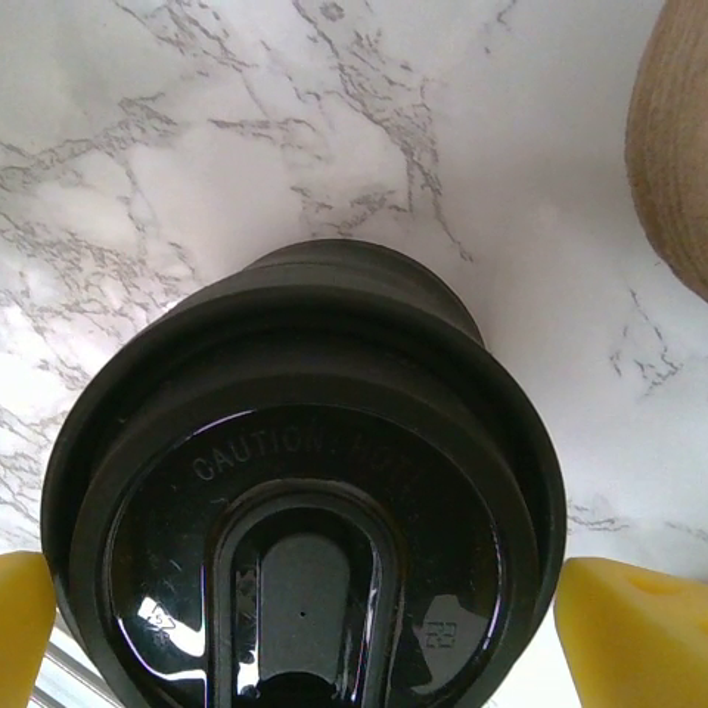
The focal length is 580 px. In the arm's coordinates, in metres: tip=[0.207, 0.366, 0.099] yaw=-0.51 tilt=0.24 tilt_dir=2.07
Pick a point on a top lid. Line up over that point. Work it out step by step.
Top lid: pixel (301, 502)
Going straight down, the gripper lands at: (304, 582)
Gap right in the picture ≈ 0.001 m
Gap up in the picture ≈ 0.019 m
Picture right, in the arm's axes = (cos(yaw), sin(yaw)) = (cos(-0.51), sin(-0.51)) = (0.873, -0.488)
Picture up, in the arm's axes = (-sin(yaw), cos(yaw)) = (0.488, 0.873)
Move = gap right × picture right + gap up × picture up = 0.001 × (0.873, -0.488) + 0.019 × (0.488, 0.873) = (0.010, 0.016) m
Goal = tip + move = (0.207, 0.366) + (0.010, 0.016) = (0.217, 0.382) m
Distance to move = √(0.010² + 0.016²) = 0.019 m
Already lined up (within 0.02 m)? 0.019 < 0.02, so yes
